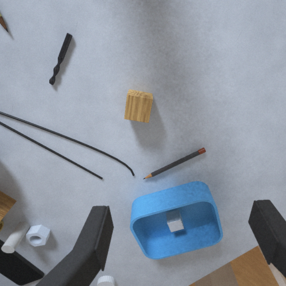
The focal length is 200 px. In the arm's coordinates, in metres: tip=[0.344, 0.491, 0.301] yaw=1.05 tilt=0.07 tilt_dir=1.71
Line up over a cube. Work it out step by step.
Cube: at (138, 106)
Spot straight below the gripper: (159, 105)
Error right in the image ~ -0.033 m
Error up in the image ~ 0.012 m
Image right, in the arm's axes = (cos(yaw), sin(yaw)) = (cos(1.05), sin(1.05)) = (0.498, 0.867)
Image up, in the arm's axes = (-sin(yaw), cos(yaw)) = (-0.867, 0.498)
Move = error right * image right + error up * image up = -0.033 * (0.498, 0.867) + 0.012 * (-0.867, 0.498) = (-0.027, -0.023) m
Goal = tip + move = (0.344, 0.491) + (-0.027, -0.023) = (0.317, 0.468) m
Distance to move = sqrt((-0.027)**2 + (-0.023)**2) = 0.035 m
Lined up to begin with (within 0.02 m)? 0.035 >= 0.02, so no
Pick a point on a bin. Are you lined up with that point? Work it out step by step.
Bin: at (192, 215)
Spot straight below the gripper: (159, 105)
Error right in the image ~ 0.062 m
Error up in the image ~ -0.250 m
Image right, in the arm's axes = (cos(yaw), sin(yaw)) = (cos(1.05), sin(1.05)) = (0.498, 0.867)
Image up, in the arm's axes = (-sin(yaw), cos(yaw)) = (-0.867, 0.498)
Move = error right * image right + error up * image up = 0.062 * (0.498, 0.867) + (-0.250) * (-0.867, 0.498) = (0.248, -0.071) m
Goal = tip + move = (0.344, 0.491) + (0.248, -0.071) = (0.592, 0.420) m
Distance to move = sqrt(0.248**2 + (-0.071)**2) = 0.258 m
Lined up (within 0.02 m)? 0.258 >= 0.02, so no
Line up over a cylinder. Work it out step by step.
Cylinder: at (15, 237)
Spot straight below the gripper: (159, 105)
Error right in the image ~ -0.289 m
Error up in the image ~ -0.234 m
Image right, in the arm's axes = (cos(yaw), sin(yaw)) = (cos(1.05), sin(1.05)) = (0.498, 0.867)
Image up, in the arm's axes = (-sin(yaw), cos(yaw)) = (-0.867, 0.498)
Move = error right * image right + error up * image up = -0.289 * (0.498, 0.867) + (-0.234) * (-0.867, 0.498) = (0.059, -0.367) m
Goal = tip + move = (0.344, 0.491) + (0.059, -0.367) = (0.403, 0.124) m
Distance to move = sqrt(0.059**2 + (-0.367)**2) = 0.372 m
Lined up to begin with (within 0.02 m)? 0.372 >= 0.02, so no
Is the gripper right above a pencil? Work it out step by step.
Pencil: at (176, 163)
Spot straight below the gripper: (159, 105)
Error right in the image ~ 0.027 m
Error up in the image ~ -0.107 m
Image right, in the arm's axes = (cos(yaw), sin(yaw)) = (cos(1.05), sin(1.05)) = (0.498, 0.867)
Image up, in the arm's axes = (-sin(yaw), cos(yaw)) = (-0.867, 0.498)
Move = error right * image right + error up * image up = 0.027 * (0.498, 0.867) + (-0.107) * (-0.867, 0.498) = (0.106, -0.030) m
Goal = tip + move = (0.344, 0.491) + (0.106, -0.030) = (0.450, 0.461) m
Distance to move = sqrt(0.106**2 + (-0.030)**2) = 0.110 m
Lined up (within 0.02 m)? 0.110 >= 0.02, so no
